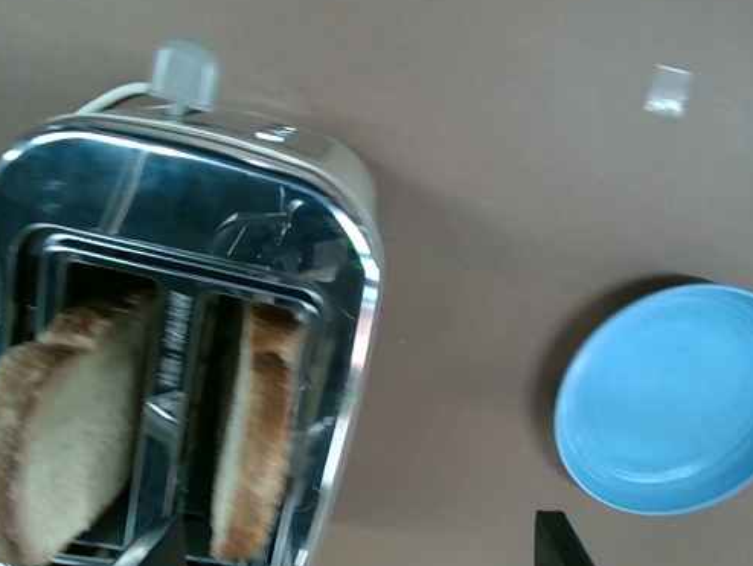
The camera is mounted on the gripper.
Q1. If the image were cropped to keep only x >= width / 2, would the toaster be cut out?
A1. yes

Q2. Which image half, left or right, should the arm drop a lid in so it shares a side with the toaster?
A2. left

